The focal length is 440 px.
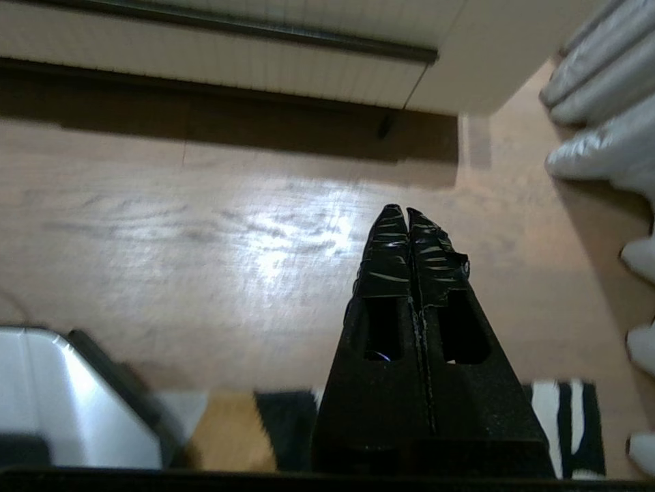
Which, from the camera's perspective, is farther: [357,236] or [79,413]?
[357,236]

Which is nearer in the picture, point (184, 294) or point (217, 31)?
point (217, 31)

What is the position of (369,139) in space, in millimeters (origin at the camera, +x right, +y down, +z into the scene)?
(77, -195, 801)

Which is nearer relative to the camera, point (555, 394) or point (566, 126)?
point (555, 394)

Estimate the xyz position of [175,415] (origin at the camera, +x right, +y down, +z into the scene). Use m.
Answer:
(-0.225, 0.250, 0.666)

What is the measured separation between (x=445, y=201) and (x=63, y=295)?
638mm

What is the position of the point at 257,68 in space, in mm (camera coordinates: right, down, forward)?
(-95, -241, 608)

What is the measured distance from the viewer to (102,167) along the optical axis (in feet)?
2.414

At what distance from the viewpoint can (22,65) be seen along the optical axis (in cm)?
70.6

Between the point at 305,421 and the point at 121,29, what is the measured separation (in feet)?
1.930

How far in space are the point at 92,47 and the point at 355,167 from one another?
42.1cm

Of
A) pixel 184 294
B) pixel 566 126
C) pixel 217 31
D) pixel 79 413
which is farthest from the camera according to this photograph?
pixel 566 126

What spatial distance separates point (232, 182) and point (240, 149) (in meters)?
0.062

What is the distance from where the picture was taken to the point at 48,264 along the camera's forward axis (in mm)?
695

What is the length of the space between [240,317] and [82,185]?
327mm

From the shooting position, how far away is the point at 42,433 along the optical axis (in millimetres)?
433

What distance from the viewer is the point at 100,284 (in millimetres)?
698

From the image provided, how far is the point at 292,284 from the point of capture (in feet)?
2.393

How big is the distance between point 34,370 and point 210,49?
16.29 inches

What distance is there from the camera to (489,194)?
80.7cm

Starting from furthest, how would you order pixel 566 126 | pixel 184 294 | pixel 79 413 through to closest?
pixel 566 126 > pixel 184 294 > pixel 79 413

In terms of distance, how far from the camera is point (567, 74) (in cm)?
79.4

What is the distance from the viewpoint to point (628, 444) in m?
0.709
